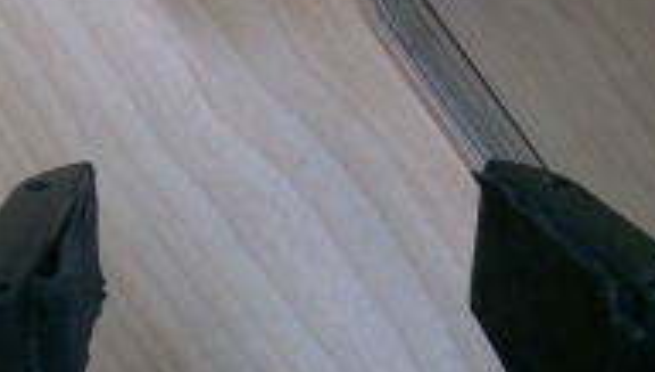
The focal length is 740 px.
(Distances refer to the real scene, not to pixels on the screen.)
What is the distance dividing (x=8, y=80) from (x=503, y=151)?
0.125 m

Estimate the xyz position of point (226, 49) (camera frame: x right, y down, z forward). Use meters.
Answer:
(-0.025, -0.034, 0.180)

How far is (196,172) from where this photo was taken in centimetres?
16.9

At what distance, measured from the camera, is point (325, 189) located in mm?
180

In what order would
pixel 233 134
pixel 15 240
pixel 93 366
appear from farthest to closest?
pixel 233 134 > pixel 93 366 > pixel 15 240

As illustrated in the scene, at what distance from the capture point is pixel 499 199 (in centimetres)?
9.8

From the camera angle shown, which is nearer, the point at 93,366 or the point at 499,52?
the point at 93,366

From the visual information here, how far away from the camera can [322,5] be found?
194 mm

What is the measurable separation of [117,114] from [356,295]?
0.228ft

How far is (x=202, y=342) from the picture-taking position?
0.523 ft

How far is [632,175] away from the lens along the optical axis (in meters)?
0.217

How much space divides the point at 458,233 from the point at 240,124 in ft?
0.200

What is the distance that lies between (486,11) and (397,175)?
0.190 feet

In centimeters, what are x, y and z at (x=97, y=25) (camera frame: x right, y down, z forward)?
(-5.5, -3.8, 16.9)

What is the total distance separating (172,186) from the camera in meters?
0.166

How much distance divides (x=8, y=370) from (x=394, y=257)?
124 mm

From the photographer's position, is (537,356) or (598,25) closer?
(537,356)

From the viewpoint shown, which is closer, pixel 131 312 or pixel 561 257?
pixel 561 257

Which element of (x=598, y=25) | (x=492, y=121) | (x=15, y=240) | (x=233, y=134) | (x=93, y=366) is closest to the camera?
(x=15, y=240)

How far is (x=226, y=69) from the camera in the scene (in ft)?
0.586

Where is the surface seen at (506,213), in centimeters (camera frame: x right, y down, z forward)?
(2.2, 0.3, 9.7)

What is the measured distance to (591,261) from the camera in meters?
0.081
